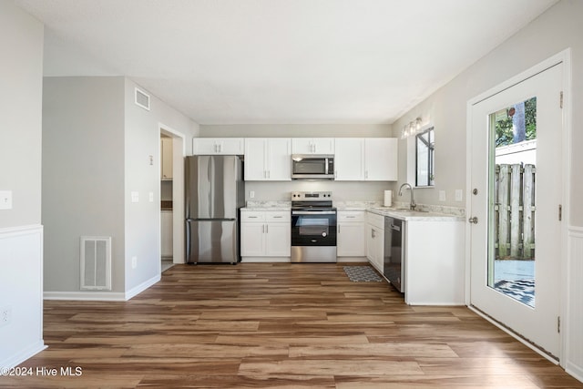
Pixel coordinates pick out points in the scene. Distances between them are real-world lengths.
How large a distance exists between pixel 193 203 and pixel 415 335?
365 cm

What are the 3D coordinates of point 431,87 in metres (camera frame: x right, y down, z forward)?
(1.66, -1.26, 3.58)

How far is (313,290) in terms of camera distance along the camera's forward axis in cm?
358

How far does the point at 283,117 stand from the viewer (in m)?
5.00

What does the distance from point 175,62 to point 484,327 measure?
144 inches

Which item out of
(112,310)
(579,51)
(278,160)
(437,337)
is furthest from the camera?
(278,160)

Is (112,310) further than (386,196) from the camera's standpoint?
No

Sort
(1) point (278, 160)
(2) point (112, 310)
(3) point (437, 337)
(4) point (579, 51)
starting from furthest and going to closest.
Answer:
(1) point (278, 160) > (2) point (112, 310) > (3) point (437, 337) > (4) point (579, 51)

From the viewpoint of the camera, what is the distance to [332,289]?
3.61m

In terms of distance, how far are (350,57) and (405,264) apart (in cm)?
211

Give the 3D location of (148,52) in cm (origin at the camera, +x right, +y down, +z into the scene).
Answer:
(-128, -127, 269)

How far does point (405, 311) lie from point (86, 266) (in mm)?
3329

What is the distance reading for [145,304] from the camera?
312 cm

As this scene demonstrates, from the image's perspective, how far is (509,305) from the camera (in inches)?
96.5

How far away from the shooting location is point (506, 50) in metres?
2.46

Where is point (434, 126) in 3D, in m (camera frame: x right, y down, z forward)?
(1.77, -0.85, 3.74)

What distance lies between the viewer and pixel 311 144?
5203 mm

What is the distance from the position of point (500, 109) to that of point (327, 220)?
9.54 ft

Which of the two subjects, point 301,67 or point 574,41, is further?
point 301,67

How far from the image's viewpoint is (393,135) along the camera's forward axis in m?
5.34

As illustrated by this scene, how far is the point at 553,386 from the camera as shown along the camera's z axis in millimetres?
1763

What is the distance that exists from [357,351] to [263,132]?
416 centimetres
